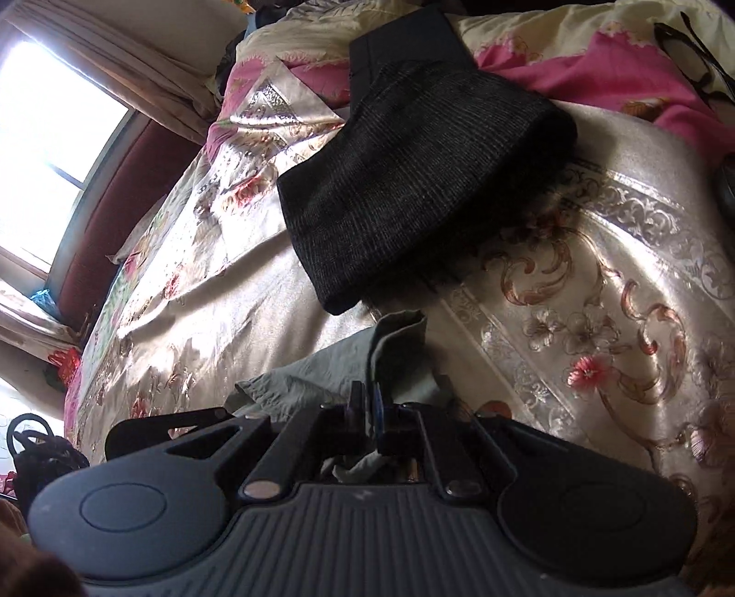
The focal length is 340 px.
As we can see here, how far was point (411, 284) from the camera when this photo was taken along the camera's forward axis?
0.247m

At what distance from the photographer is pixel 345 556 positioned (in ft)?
0.133

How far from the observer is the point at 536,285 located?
18.4 centimetres

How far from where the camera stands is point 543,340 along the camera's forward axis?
0.168 meters

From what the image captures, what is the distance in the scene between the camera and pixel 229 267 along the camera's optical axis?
44.7 cm

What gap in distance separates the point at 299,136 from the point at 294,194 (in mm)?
207

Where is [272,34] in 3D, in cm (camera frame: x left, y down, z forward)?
(21.6, -65.3, 60.1)

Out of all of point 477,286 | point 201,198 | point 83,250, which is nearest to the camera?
point 477,286

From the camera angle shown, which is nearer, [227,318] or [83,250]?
[227,318]

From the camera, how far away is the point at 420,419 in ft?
0.292

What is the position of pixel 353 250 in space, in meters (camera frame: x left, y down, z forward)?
(0.007, -0.041, 0.240)

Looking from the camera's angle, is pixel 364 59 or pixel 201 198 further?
pixel 201 198

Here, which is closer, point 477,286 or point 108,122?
point 477,286

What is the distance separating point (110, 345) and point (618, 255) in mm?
1130

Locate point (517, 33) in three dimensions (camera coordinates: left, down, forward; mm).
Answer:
(-158, -280, 236)

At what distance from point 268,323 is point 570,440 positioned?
293mm

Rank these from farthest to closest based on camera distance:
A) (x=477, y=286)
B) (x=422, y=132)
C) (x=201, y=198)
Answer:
(x=201, y=198) → (x=422, y=132) → (x=477, y=286)

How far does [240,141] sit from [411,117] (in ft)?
1.723

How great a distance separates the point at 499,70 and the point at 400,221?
0.625 feet

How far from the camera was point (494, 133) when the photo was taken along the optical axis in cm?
18.9

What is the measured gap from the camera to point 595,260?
163 millimetres

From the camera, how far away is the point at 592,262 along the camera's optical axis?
16.4cm

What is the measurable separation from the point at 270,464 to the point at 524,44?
384 mm
